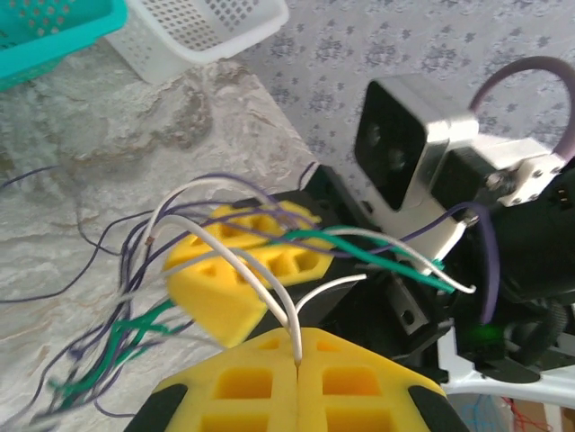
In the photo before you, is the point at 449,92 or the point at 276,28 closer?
the point at 276,28

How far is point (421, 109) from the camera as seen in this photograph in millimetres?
126

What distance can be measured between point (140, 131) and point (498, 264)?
377mm

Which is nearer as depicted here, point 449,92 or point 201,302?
point 201,302

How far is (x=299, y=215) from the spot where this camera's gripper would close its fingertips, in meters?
0.069

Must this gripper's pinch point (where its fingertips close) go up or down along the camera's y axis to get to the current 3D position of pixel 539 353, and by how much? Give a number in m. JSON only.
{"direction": "down", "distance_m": 0.050}

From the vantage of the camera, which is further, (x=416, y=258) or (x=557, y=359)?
(x=557, y=359)

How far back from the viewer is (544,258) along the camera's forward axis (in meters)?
0.163

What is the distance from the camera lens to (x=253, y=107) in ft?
1.800

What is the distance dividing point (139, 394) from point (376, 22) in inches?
22.11

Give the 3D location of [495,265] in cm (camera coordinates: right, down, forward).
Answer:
(10.1, 2.5, 17.4)

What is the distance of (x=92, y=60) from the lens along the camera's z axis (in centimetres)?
39.3

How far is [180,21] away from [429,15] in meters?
0.352

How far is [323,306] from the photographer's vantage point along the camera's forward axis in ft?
0.458

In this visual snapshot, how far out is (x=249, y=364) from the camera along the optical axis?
0.071 m

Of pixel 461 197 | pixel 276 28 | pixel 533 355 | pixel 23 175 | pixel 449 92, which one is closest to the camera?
pixel 461 197

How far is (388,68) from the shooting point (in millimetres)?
550

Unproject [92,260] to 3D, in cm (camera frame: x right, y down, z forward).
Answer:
(-18.2, 4.0, 32.1)

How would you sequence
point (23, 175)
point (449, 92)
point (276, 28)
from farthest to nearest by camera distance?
point (449, 92) → point (276, 28) → point (23, 175)

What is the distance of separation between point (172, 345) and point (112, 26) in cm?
29.3

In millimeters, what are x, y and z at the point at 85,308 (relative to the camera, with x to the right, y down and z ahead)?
(-179, 80, 303)

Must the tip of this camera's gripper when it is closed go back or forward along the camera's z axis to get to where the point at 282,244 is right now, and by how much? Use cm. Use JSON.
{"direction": "forward", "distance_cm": 5.0}

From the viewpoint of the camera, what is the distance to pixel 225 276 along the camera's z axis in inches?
5.14

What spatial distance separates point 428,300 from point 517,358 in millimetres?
126

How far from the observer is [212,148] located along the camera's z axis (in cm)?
46.4

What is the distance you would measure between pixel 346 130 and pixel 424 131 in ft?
1.749

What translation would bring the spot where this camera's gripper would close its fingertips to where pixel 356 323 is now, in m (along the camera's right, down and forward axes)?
(0.028, 0.014, 0.069)
